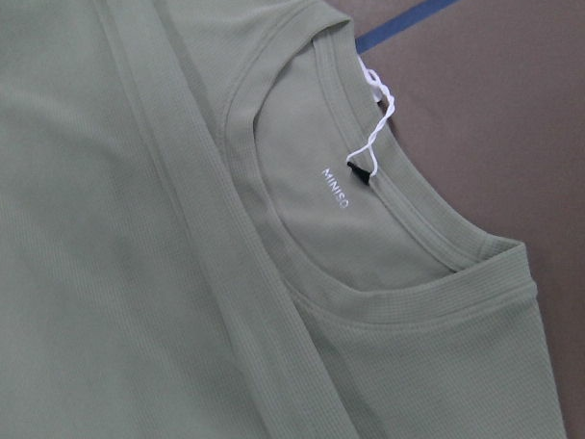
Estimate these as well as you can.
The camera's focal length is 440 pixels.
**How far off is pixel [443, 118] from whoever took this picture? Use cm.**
The camera is 24.6cm from pixel [443, 118].

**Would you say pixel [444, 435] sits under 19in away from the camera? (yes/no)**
Yes

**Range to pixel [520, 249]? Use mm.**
It's about 225mm away.

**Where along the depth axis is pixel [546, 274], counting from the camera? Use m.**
About 0.224m from the camera.

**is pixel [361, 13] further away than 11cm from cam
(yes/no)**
Yes

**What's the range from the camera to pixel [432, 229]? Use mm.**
238mm from the camera.

